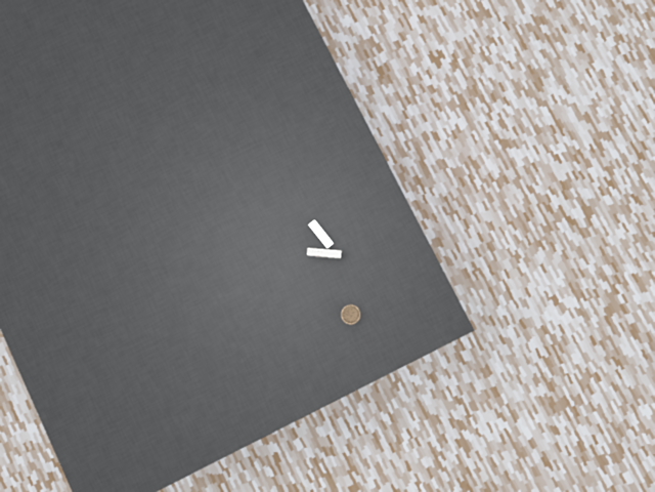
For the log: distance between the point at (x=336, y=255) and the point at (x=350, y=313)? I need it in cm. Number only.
14.2
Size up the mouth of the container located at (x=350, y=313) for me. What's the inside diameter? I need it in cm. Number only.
3.8
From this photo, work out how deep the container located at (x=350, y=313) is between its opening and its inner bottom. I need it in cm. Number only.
1.7
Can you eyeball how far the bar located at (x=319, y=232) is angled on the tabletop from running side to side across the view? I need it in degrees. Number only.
51
